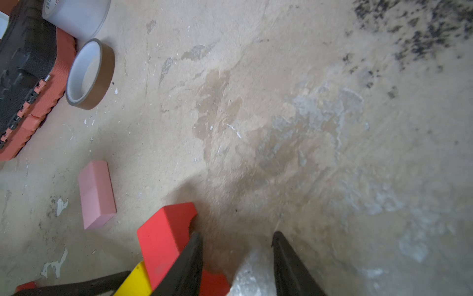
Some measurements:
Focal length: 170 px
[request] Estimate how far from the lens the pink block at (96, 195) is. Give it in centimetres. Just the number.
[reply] 16.6
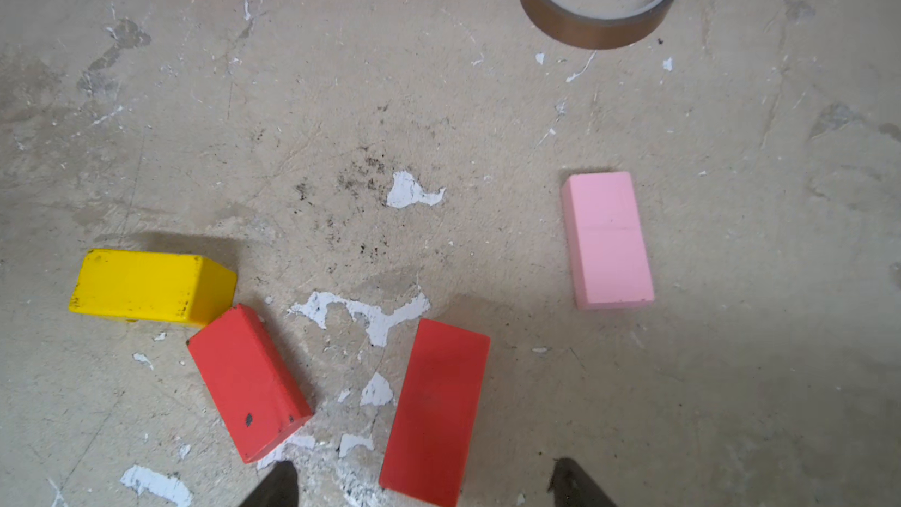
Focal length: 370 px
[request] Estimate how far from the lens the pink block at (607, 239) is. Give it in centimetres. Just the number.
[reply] 16.9
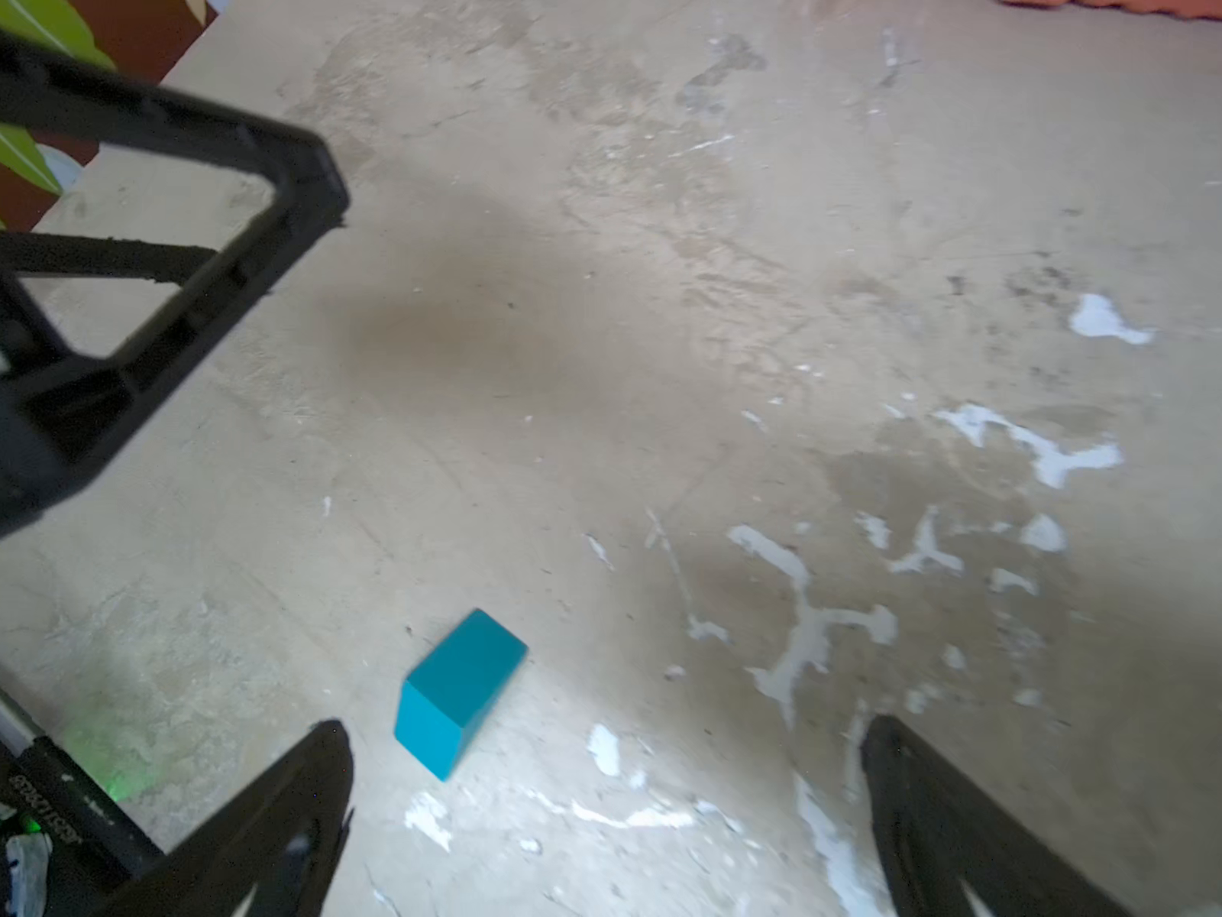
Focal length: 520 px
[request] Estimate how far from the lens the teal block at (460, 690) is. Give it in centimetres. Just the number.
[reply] 19.6
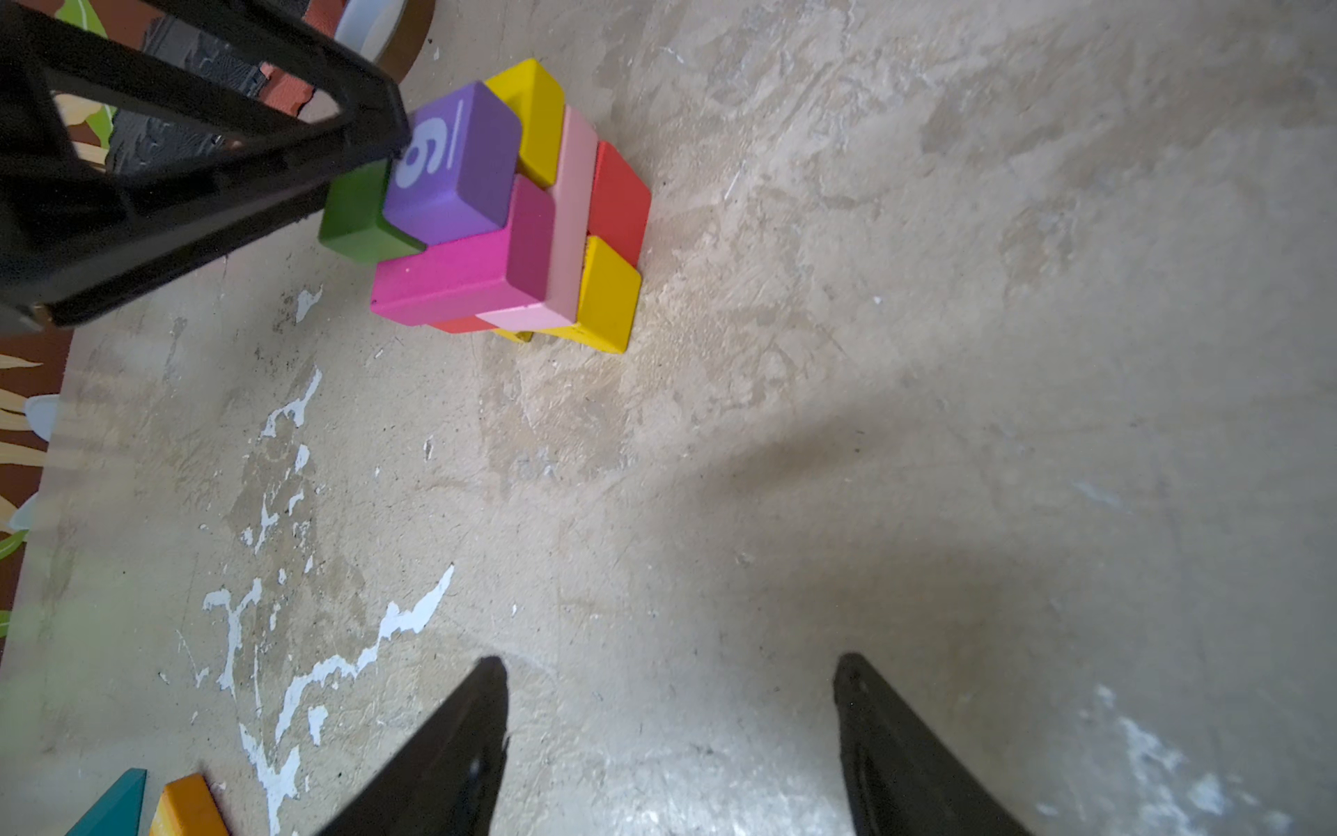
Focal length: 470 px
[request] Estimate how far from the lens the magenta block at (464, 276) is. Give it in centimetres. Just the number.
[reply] 12.5
